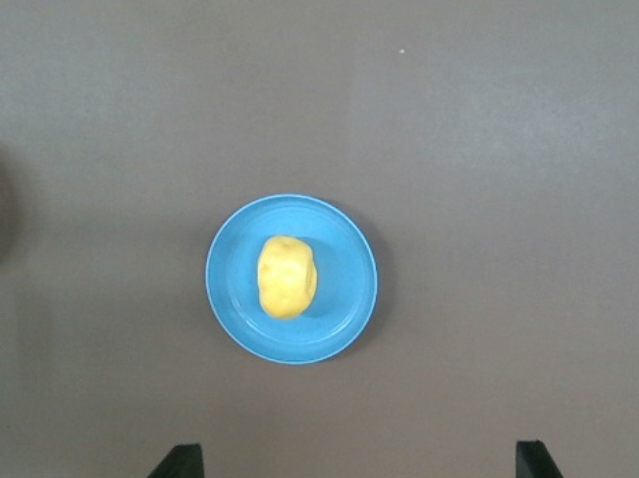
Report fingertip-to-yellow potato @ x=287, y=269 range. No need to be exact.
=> 0.41 m
